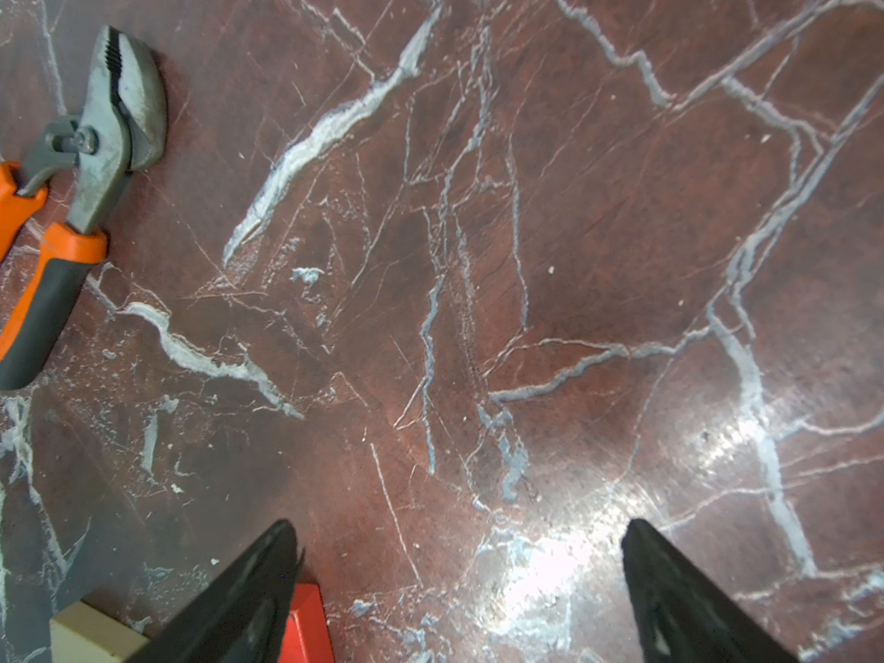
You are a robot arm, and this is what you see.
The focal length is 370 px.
Give me the fingertip distance to the cream block @ 91,638. In inches, please. -> 11
